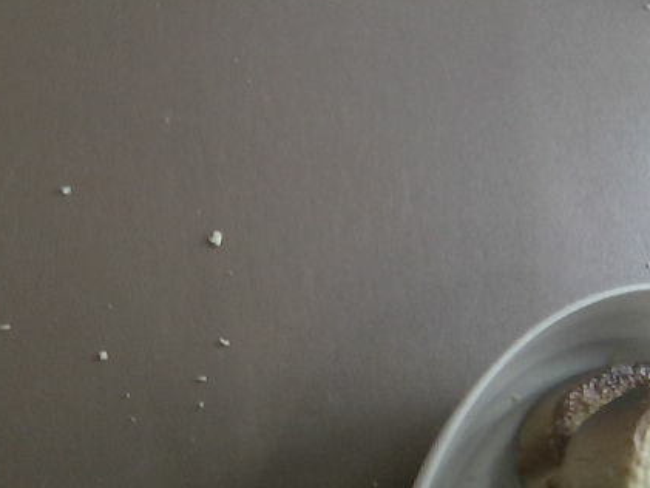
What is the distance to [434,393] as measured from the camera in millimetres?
208

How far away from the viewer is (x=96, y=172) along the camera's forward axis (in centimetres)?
19.4

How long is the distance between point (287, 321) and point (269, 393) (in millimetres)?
21

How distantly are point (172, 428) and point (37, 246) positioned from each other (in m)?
0.057

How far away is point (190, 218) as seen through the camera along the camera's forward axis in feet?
0.654

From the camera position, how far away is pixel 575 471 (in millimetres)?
160

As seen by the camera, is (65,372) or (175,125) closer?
(65,372)

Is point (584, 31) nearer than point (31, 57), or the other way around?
point (31, 57)

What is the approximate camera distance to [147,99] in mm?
208

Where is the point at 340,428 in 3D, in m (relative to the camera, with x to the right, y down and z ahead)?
(0.004, 0.050, 0.193)

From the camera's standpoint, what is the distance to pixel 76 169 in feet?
0.632

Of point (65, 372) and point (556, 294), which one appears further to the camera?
point (556, 294)

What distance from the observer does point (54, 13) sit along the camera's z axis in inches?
8.13

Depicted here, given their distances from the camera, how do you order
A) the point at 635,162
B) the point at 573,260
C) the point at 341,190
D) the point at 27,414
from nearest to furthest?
the point at 27,414, the point at 341,190, the point at 573,260, the point at 635,162

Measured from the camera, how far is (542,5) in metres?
0.283

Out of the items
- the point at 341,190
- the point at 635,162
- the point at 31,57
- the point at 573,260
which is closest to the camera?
the point at 31,57

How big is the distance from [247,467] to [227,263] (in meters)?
0.055

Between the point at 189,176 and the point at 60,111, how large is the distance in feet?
0.123

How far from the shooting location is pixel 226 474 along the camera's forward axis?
178 mm

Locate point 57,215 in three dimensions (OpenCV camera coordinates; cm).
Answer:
(-6.9, -0.7, 18.6)

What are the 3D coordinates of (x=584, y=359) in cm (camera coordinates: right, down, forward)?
(7.5, 3.3, 20.4)

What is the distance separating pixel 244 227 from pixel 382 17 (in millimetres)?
96

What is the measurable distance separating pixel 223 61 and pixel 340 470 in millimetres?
125
